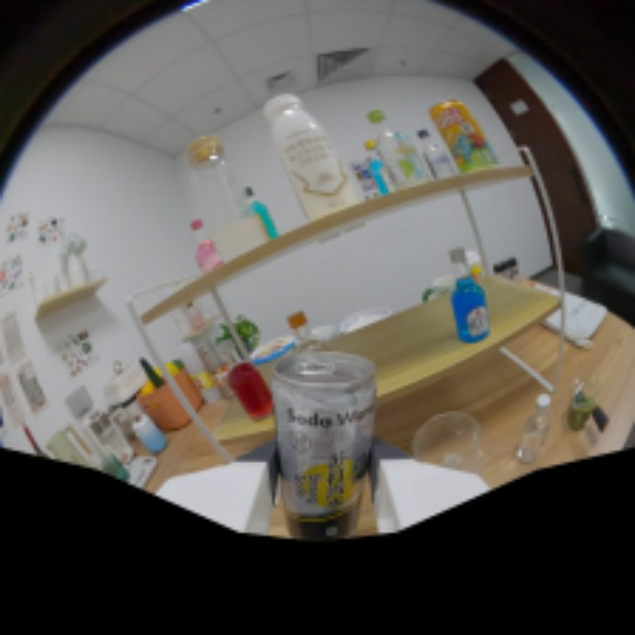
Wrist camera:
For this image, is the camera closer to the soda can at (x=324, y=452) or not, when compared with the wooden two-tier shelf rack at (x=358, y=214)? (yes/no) Yes
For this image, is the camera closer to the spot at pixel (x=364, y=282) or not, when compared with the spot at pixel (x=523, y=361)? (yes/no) No
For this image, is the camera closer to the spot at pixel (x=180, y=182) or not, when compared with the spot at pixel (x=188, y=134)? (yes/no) No
